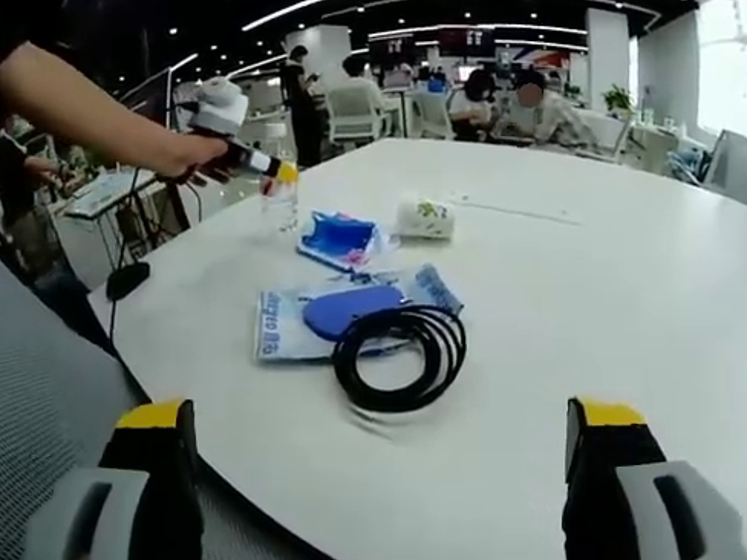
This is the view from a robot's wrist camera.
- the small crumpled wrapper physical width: 0.086 meters
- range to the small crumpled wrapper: 0.461 meters
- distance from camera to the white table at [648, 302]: 0.305 meters
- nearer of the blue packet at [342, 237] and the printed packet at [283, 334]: The printed packet
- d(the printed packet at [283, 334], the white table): 0.444 meters
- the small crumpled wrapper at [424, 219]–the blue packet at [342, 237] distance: 0.123 meters
